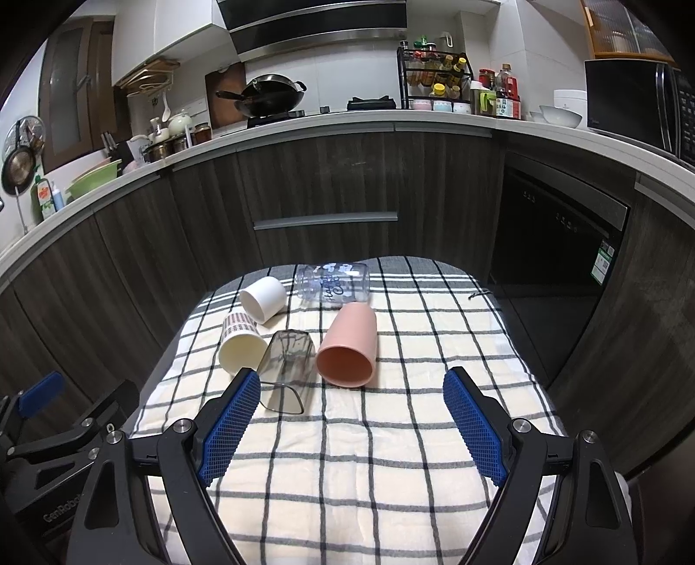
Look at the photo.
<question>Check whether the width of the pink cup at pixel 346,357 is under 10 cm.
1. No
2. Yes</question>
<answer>2</answer>
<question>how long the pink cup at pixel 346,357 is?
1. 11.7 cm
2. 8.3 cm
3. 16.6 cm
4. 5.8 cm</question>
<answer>1</answer>
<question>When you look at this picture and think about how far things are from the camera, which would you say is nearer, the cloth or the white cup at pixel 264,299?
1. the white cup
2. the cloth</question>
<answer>2</answer>
